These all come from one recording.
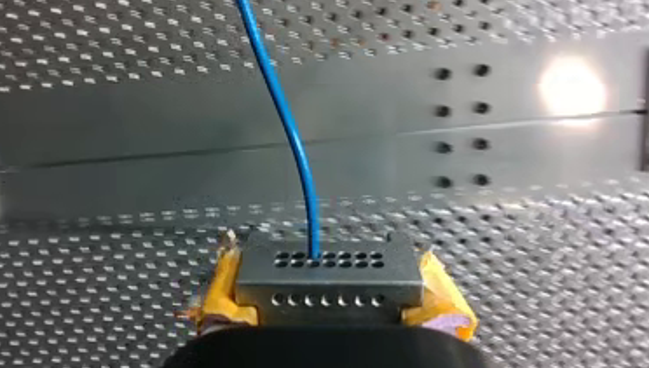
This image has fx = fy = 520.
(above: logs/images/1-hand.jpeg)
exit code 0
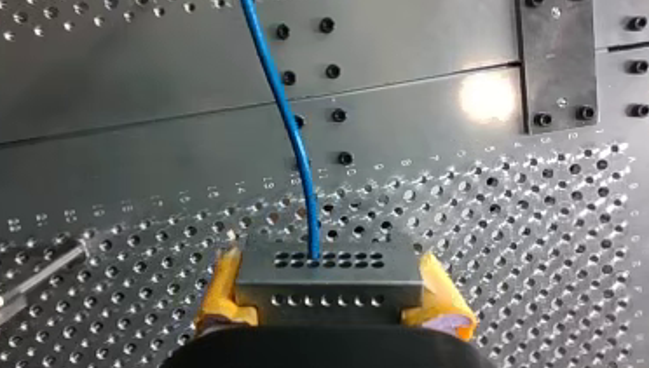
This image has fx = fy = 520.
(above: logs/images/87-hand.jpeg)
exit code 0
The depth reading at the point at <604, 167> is 38 centimeters.
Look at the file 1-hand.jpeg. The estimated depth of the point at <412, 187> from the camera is 45 centimeters.
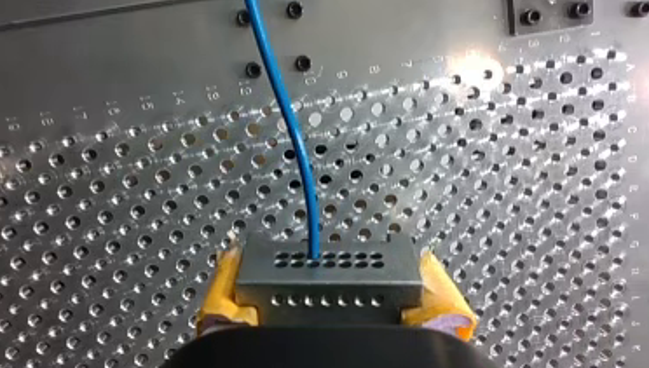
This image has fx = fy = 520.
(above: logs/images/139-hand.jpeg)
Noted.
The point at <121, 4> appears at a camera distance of 31 centimeters.
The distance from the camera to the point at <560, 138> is 34 centimeters.
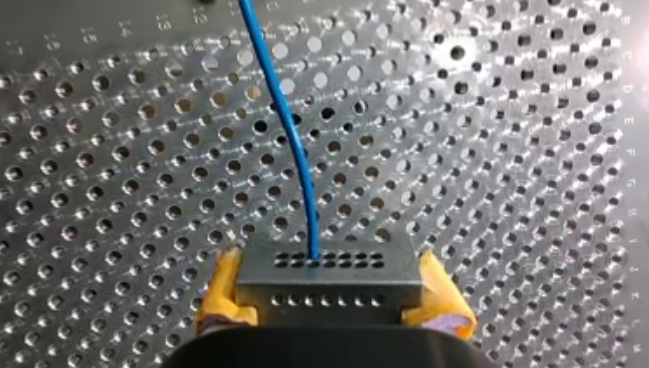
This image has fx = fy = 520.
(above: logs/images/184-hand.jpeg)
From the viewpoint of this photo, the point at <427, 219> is 33 centimeters away.
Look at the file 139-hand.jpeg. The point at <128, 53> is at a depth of 31 centimeters.
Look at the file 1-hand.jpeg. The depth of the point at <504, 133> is 44 centimeters.
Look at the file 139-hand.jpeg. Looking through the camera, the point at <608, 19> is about 33 centimeters away.
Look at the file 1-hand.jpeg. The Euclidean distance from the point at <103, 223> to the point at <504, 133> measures 36 centimeters.
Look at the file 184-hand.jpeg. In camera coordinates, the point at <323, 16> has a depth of 30 centimeters.
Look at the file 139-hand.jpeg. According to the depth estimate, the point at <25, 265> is 33 centimeters from the camera.
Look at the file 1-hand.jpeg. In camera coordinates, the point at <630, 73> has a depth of 42 centimeters.
